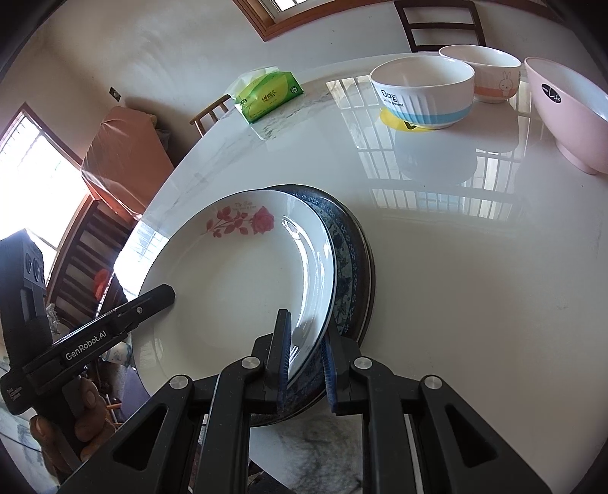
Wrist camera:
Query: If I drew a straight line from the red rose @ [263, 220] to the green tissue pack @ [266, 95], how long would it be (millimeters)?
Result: 352 mm
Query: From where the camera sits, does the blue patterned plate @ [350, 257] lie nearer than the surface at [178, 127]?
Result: Yes
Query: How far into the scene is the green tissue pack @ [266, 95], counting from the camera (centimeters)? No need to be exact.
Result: 37 cm
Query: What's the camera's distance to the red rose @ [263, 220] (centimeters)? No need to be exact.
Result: 18 cm
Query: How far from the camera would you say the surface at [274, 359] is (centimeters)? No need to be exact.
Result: 8 cm
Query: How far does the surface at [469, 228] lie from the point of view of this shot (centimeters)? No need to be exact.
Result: 13 cm
